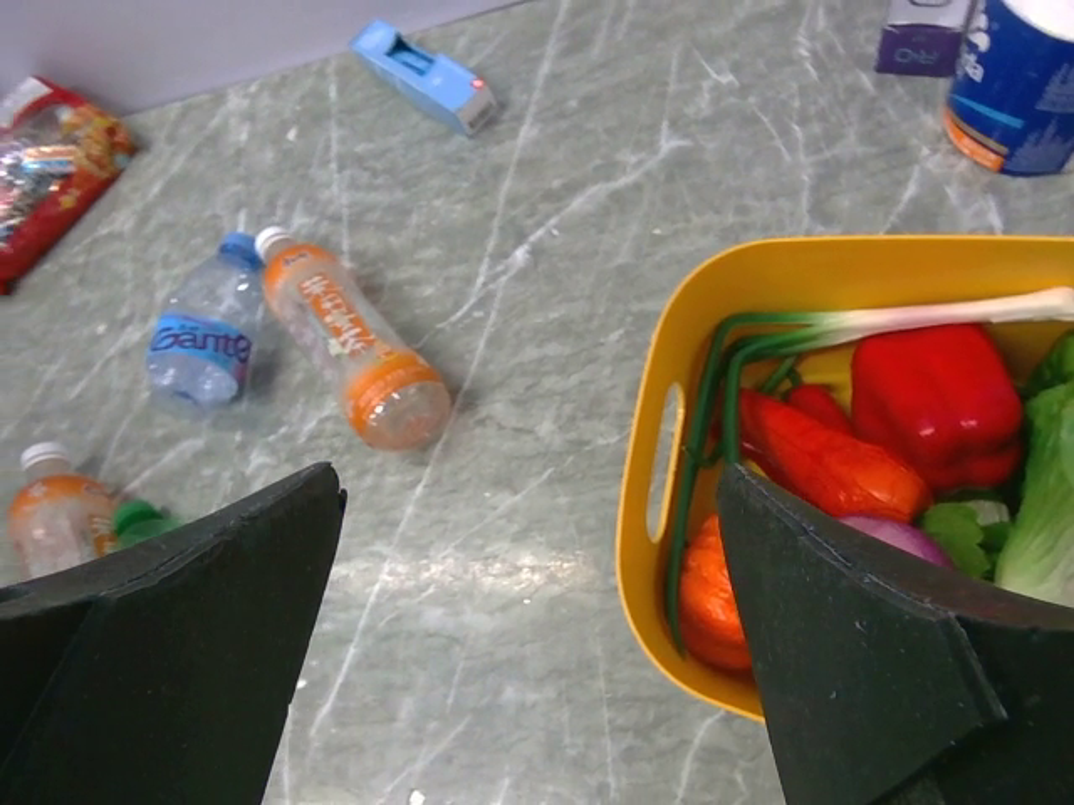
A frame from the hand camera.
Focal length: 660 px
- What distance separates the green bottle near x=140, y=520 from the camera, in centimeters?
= 48.0
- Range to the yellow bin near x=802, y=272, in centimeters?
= 31.9
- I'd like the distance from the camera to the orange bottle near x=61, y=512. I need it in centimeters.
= 46.7
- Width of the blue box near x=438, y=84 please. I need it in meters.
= 0.044
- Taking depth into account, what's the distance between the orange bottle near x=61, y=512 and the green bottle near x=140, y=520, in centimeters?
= 5.2
